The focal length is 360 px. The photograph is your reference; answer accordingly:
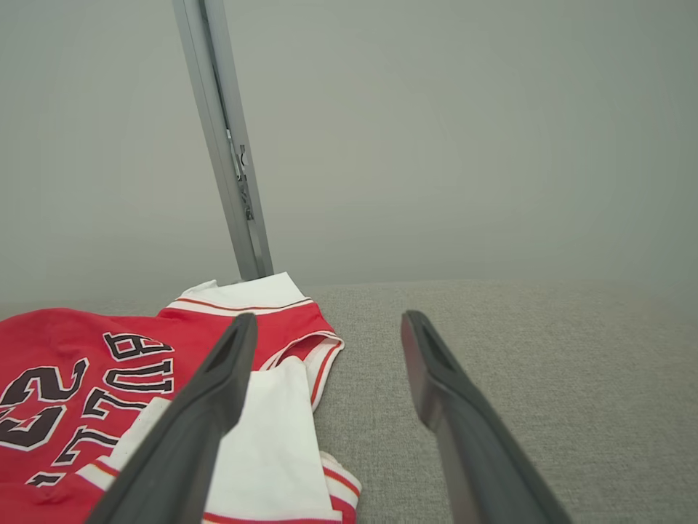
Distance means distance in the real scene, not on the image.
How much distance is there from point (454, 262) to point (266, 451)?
572 mm

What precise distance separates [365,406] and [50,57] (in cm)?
75.9

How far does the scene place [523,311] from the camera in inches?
13.98

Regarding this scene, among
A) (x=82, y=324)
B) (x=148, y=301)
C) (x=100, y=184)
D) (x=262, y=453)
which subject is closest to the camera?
(x=262, y=453)

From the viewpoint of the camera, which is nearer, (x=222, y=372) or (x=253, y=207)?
(x=222, y=372)

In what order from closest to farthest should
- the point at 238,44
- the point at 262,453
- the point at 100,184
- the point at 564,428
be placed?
the point at 262,453
the point at 564,428
the point at 238,44
the point at 100,184

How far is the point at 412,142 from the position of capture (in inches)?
24.30

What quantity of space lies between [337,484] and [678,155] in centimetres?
72.3

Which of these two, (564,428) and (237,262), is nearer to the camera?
(564,428)

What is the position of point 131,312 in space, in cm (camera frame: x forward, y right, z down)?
(39.6, -25.3, 5.8)

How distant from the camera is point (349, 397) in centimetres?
25.1

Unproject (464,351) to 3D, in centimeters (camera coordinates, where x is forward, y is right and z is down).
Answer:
(29.7, 9.5, 7.4)

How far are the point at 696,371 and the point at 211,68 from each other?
70.8 centimetres

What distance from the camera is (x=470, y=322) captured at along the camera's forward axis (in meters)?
0.337

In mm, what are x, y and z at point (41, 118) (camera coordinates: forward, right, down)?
(620, -558, -262)

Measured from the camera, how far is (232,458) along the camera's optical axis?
0.193m

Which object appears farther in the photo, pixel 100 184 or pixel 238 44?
pixel 100 184

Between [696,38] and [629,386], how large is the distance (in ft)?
1.835

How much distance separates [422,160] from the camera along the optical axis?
2.059 feet

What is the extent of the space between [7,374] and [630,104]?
84.2cm

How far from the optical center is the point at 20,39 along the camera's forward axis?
22.29 inches

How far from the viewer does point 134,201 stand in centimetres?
67.9

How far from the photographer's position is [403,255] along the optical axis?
703 millimetres
